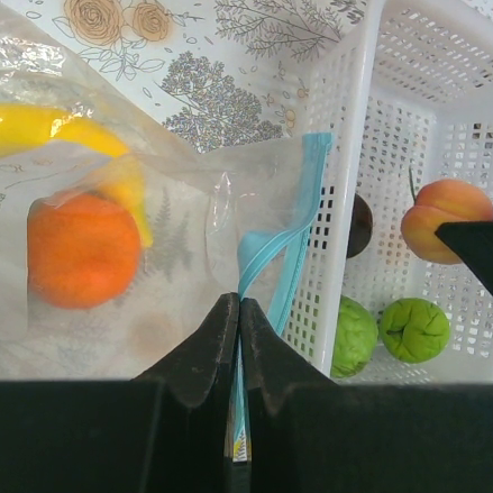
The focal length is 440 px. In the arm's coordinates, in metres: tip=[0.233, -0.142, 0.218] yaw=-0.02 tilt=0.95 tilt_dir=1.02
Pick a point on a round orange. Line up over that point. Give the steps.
Round orange: at (83, 240)
Going straight down, the gripper lands at: (107, 263)
Offset right in the image ≈ -0.013 m
Offset up in the image ≈ 0.015 m
Image right, in the arm's axes = (cos(yaw), sin(yaw)) = (cos(-0.02), sin(-0.02)) = (1.000, -0.020)
Image up, in the arm's axes = (-sin(yaw), cos(yaw)) = (0.020, 1.000)
Move = offset right × image right + offset up × image up = -0.013 × (1.000, -0.020) + 0.015 × (0.020, 1.000) = (-0.013, 0.015) m
Goal = tip + move = (0.233, -0.142) + (-0.013, 0.015) = (0.220, -0.127) m
Length of the move = √((-0.013)² + 0.015²) = 0.01985 m
Lined up to begin with (within 0.02 m)? 0.01985 < 0.02, so yes
